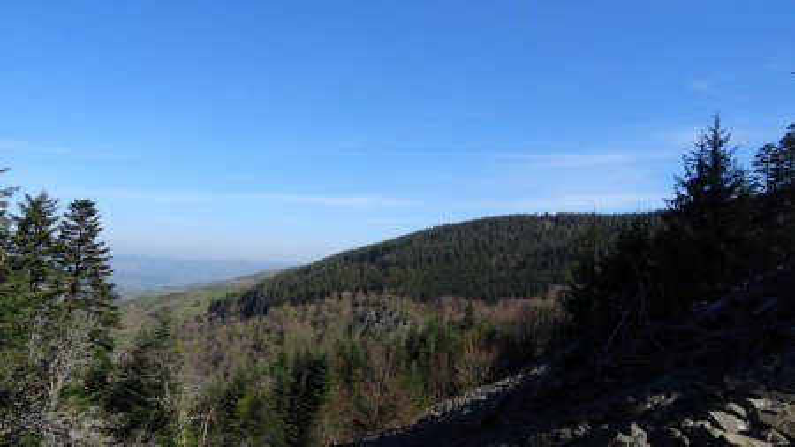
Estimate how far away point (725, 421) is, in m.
6.625
